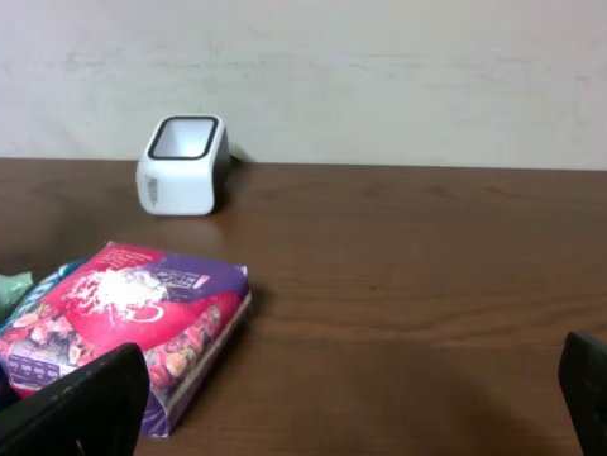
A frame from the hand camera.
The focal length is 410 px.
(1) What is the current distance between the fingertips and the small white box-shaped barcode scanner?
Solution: 418 mm.
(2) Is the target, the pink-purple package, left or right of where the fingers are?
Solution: Left.
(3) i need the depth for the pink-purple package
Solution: 268 mm.
